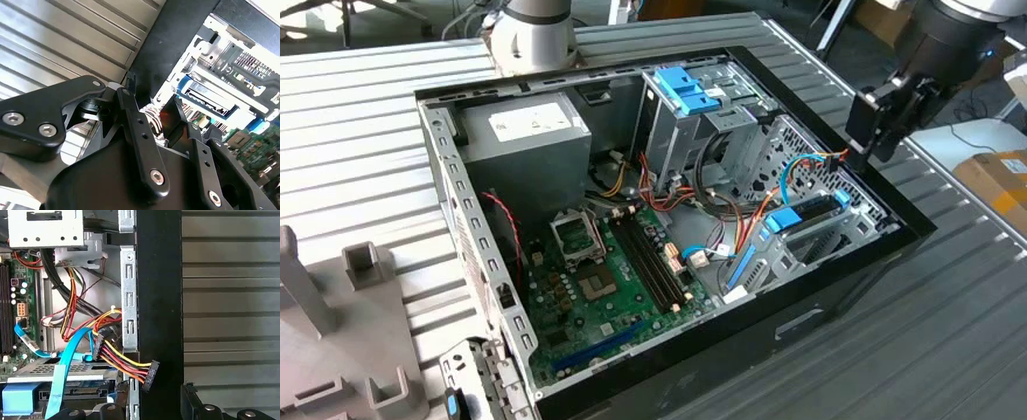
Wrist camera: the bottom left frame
### What's the as-the-crow-flies distance from the spot at 133,400 to the spot at 91,230 in inches?
6.0

### camera to the spot at 87,271 longer than camera to the spot at 114,340?
Yes

### Camera-to-spot at 133,400 range in inches?
7.0

### Of the spot at 13,283 and the spot at 175,315, which has the smaller depth?
spot at 175,315

### Give the depth of the spot at 91,230 relative to the camera. Give it in inches.
7.6

